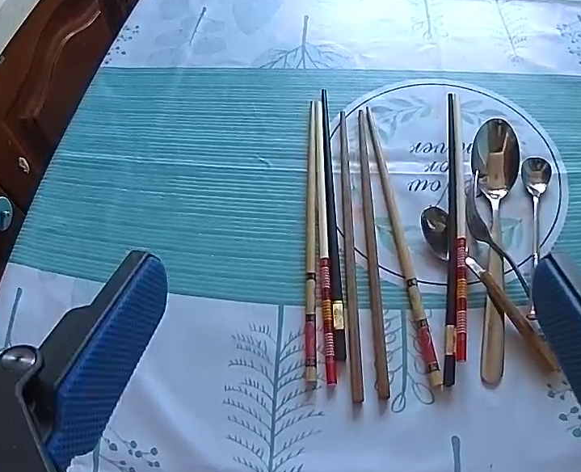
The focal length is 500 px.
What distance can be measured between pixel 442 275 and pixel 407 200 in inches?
2.50

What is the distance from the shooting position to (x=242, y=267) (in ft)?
1.126

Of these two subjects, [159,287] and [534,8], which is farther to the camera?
[534,8]

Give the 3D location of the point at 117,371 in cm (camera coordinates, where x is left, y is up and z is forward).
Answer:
(3.6, -3.0, 9.8)

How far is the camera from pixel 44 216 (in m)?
0.381

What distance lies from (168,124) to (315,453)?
0.287 meters

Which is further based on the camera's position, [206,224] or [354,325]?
[206,224]

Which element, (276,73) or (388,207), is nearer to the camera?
(388,207)

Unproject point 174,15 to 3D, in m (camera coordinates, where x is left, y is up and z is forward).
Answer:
(0.132, 0.230, 0.490)

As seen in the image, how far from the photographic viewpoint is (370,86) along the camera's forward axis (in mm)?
410

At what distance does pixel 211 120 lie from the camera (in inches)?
16.12

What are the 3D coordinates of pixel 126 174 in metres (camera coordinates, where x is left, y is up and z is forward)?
(0.135, 0.045, 0.392)

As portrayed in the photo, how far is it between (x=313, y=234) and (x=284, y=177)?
5.7 cm

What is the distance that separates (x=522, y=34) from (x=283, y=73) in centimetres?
24.1

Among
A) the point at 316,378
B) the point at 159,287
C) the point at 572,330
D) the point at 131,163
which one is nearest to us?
the point at 572,330

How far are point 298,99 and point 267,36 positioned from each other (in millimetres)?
93

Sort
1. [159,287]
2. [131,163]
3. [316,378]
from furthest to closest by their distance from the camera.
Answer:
[131,163]
[316,378]
[159,287]

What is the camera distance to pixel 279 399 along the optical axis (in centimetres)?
29.6

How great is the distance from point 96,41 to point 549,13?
56.7 centimetres

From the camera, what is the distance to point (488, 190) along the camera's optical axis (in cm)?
33.6

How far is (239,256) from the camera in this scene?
1.140 feet

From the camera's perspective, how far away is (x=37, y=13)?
456 millimetres

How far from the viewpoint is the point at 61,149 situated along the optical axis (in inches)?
16.28
